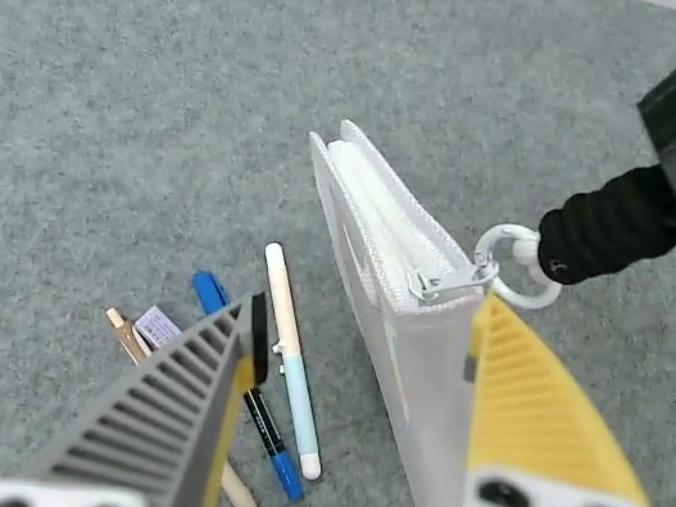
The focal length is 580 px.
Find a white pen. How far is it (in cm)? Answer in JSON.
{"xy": [277, 275], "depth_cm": 36.8}
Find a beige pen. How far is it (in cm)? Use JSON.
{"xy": [237, 494], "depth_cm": 31.6}
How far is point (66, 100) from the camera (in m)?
0.374
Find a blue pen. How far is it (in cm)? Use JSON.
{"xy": [212, 295], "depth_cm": 34.8}
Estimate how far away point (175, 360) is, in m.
0.108
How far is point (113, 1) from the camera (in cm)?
41.4
